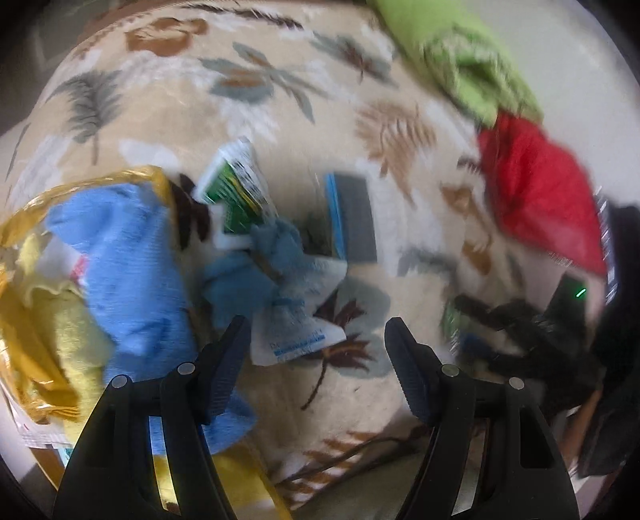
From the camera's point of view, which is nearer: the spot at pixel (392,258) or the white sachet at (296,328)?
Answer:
The white sachet at (296,328).
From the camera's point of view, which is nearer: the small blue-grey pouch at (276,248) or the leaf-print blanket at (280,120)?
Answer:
The small blue-grey pouch.
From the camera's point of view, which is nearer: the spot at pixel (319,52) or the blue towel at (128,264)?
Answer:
The blue towel at (128,264).
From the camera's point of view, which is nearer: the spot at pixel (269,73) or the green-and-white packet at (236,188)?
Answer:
The green-and-white packet at (236,188).
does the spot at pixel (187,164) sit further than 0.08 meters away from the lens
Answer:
Yes.
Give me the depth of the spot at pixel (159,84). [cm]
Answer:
14.5 centimeters.
